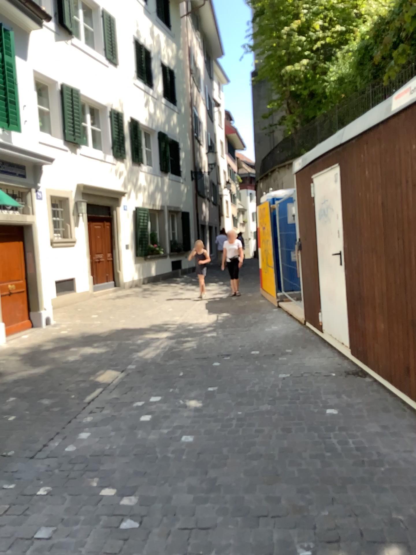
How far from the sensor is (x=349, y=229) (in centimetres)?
461

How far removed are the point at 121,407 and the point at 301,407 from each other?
5.40 feet

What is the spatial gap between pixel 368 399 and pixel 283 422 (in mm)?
861

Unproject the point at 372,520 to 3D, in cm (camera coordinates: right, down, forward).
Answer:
(85, 126, 235)

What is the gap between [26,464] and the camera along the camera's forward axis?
3.29 m

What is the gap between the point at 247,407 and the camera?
3.97 meters

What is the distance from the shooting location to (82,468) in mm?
3152

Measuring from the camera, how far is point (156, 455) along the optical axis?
3.23 m

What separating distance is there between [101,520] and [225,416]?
4.88 feet

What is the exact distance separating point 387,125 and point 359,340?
2082 mm

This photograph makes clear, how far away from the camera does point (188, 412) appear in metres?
3.98

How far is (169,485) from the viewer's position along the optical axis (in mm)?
2822

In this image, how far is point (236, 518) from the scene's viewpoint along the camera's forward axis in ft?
8.09

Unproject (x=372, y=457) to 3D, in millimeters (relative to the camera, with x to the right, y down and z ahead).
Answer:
(1069, 1184, 2961)

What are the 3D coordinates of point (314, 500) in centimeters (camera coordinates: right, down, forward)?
(59, 126, 255)

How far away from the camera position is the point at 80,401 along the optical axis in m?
4.48

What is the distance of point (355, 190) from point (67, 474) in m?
3.44
